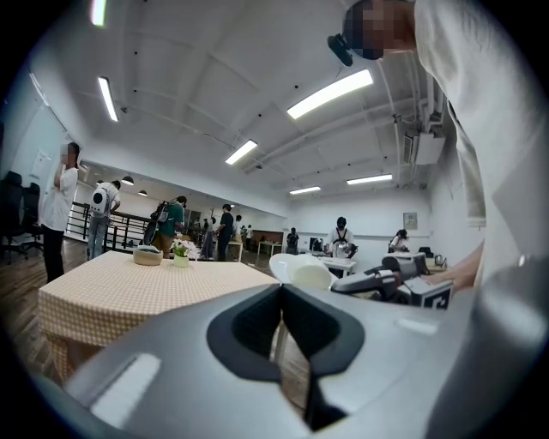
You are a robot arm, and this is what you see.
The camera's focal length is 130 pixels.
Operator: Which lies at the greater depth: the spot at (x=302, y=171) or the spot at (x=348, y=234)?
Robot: the spot at (x=302, y=171)
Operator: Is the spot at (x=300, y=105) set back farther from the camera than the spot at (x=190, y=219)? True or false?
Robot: false
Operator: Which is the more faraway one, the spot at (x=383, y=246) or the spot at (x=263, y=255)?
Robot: the spot at (x=263, y=255)
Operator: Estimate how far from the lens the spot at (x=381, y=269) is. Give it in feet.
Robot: 0.6 feet
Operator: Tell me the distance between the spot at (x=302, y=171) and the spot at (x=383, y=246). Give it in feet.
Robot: 12.3 feet
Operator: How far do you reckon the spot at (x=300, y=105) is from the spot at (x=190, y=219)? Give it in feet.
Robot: 18.6 feet
